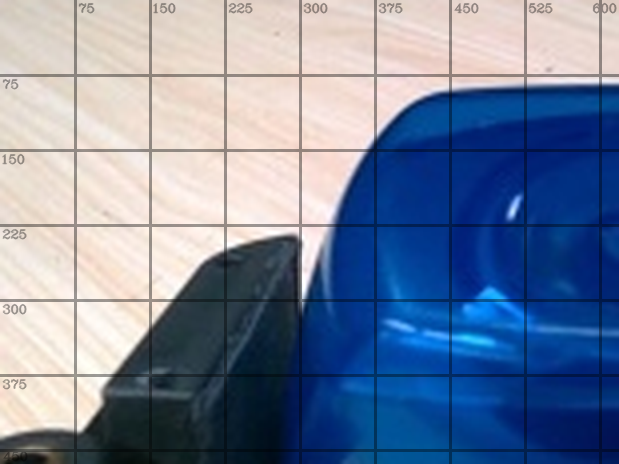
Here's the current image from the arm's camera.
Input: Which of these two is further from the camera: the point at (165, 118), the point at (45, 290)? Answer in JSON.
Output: {"answer": "point at (165, 118)"}
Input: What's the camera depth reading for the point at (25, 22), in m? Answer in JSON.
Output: {"answer_m": 0.474}
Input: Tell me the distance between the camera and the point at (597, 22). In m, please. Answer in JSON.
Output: {"answer_m": 0.379}
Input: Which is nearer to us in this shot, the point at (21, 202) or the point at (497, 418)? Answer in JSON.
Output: {"answer": "point at (497, 418)"}
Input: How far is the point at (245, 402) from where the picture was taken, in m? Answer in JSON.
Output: {"answer_m": 0.080}
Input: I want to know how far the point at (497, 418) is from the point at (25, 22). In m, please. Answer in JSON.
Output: {"answer_m": 0.453}
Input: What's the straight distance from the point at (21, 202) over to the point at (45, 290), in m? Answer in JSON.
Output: {"answer_m": 0.056}
